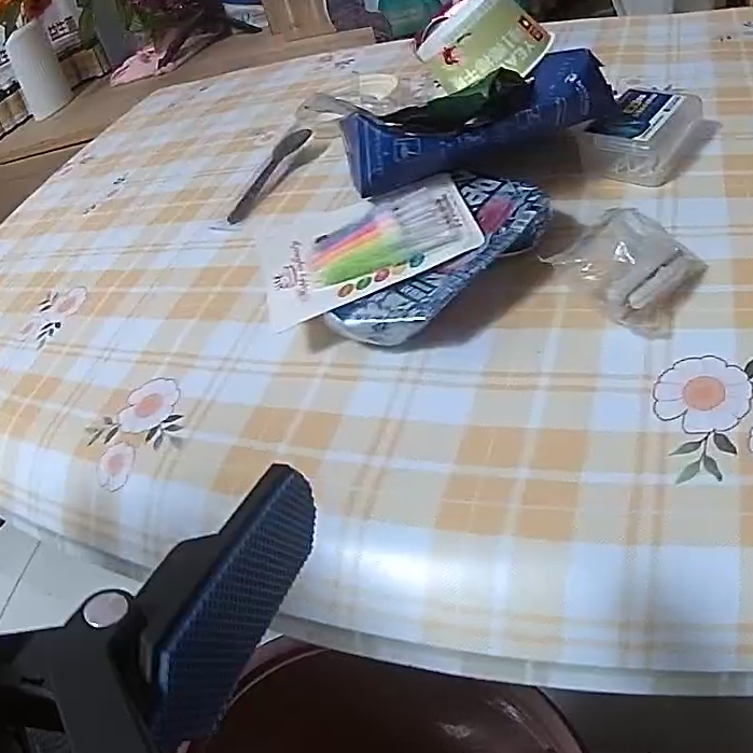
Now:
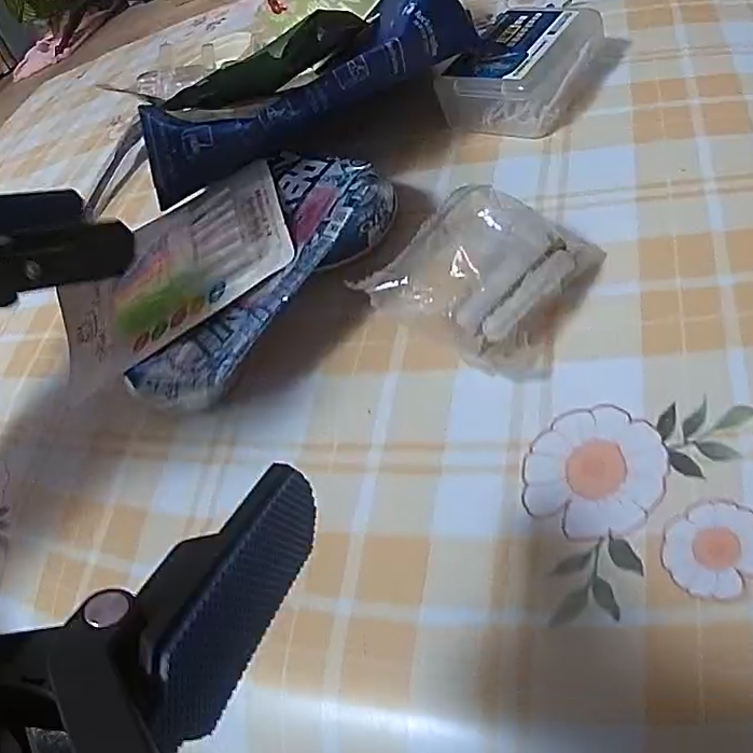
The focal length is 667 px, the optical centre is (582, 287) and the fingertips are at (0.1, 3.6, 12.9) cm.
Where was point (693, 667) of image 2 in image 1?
out of view
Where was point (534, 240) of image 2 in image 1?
[666, 246]
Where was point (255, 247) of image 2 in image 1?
[449, 232]
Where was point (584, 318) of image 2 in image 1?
[693, 304]
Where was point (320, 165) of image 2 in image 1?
[495, 183]
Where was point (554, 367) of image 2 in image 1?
[674, 332]
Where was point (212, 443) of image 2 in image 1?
[403, 369]
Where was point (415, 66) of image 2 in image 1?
[571, 121]
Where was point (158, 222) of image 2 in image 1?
[361, 206]
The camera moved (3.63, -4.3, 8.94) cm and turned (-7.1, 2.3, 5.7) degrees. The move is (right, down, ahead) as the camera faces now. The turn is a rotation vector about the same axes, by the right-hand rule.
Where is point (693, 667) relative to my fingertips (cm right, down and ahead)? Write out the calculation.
Same point in image 1: out of view, so can't triangulate
Estimated depth ≈ 13.1 cm
Right of the camera ≈ 2.5 cm
Down from the camera ≈ 8.6 cm
Offset = (right, down, depth) - fingertips = (2.5, 8.6, 13.1) - (0.1, 3.6, 12.9) = (2.4, 5.0, 0.2) cm
If I closed now, would that point be between the fingertips? no
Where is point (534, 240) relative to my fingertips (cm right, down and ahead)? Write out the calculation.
Same point in image 1: (666, 246)
Lens distortion: small
Without the rotation = (666, 246) rotated by (7.1, -2.3, -5.7) degrees = (631, 155)
Parallax in x = 631 - 534 = 97 px
Pixels from centre = 631 - 582 = 49 px
Depth = (focal length · move right - pixels from centre · move ahead) / parallax = (667 · 3.63 - 49 · 8.94) / 97 = (2421.21 - 438.06) / 97 = 1983.15 / 97 = 20.4 cm
Right of the camera = (x - centre x) · depth / focal length = (534 - 582) · 20.4 / 667 = -1.5 cm
Down from the camera = (y - centre y) · depth / focal length = (240 - 287) · 20.4 / 667 = -1.4 cm
Offset = (right, down, depth) - fingertips = (-1.5, -1.4, 20.4) - (0.1, 3.6, 12.9) = (-1.6, -5.0, 7.5) cm
If I closed now, would that point be between the fingertips? no
